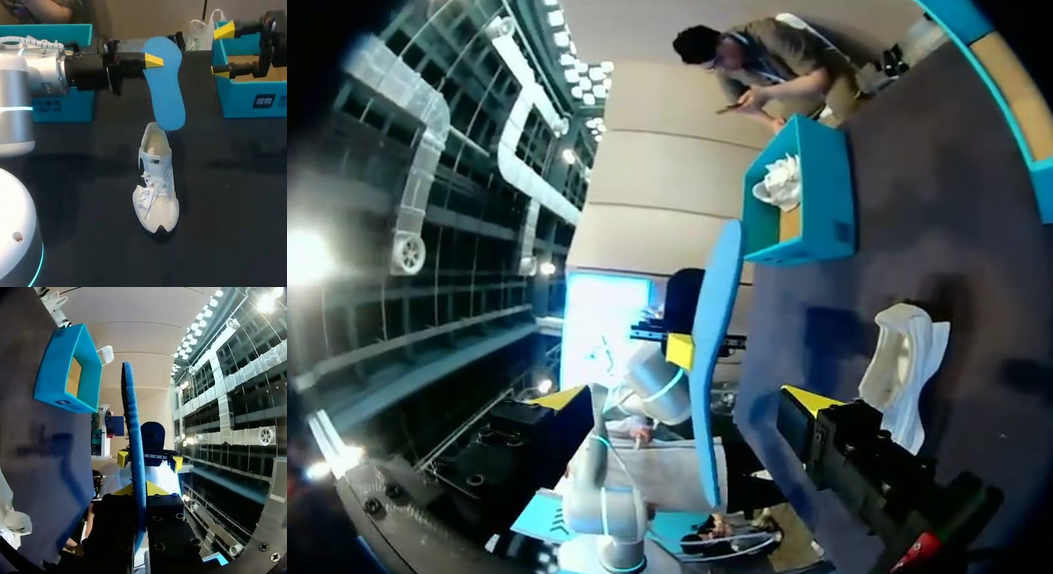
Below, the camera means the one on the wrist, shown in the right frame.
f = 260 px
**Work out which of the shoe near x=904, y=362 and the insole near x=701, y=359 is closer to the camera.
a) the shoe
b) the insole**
b

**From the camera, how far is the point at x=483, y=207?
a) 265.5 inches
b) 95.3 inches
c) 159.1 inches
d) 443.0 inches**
c

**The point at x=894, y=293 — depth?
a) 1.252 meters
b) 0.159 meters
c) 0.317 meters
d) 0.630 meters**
c

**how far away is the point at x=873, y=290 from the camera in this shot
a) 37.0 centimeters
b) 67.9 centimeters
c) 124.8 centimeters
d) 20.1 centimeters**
a

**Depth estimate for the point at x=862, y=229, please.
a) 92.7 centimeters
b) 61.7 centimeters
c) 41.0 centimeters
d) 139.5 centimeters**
c

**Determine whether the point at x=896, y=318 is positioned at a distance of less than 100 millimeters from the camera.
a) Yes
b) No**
b

